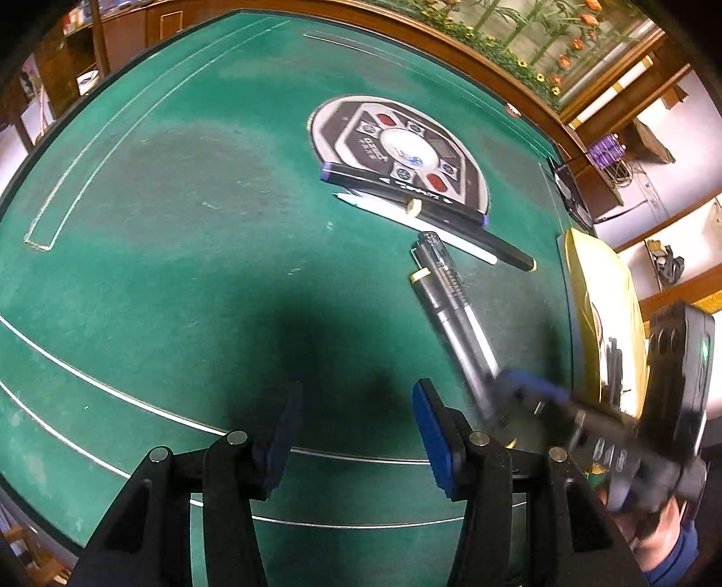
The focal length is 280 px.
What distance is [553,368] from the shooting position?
22.1 cm

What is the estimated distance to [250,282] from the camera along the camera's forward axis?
0.491ft

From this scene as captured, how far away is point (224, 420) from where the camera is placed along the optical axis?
0.124 m

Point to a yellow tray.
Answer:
(603, 306)

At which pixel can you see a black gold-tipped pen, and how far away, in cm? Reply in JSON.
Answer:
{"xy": [496, 249], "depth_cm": 21.6}

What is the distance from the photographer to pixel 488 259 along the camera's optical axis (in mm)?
217

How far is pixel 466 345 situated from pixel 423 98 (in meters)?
0.338

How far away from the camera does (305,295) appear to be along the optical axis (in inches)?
6.25

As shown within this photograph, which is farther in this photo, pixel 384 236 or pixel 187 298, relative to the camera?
pixel 384 236

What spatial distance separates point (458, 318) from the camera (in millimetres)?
177

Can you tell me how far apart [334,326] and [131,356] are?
0.398 ft

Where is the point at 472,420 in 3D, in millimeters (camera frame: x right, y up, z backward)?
(82, -77, -173)

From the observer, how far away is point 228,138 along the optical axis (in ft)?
0.565

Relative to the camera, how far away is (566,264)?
0.894 ft

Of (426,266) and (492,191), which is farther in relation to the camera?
(492,191)

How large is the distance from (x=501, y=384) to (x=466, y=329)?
4.5 centimetres

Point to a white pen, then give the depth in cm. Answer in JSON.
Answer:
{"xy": [406, 221], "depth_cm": 19.7}

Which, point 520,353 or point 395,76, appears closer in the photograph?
point 520,353

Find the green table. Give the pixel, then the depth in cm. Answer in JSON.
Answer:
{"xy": [180, 225], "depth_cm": 14.3}

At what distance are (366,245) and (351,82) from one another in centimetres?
24.2

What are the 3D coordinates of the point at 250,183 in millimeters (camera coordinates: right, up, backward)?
(-74, 89, -168)
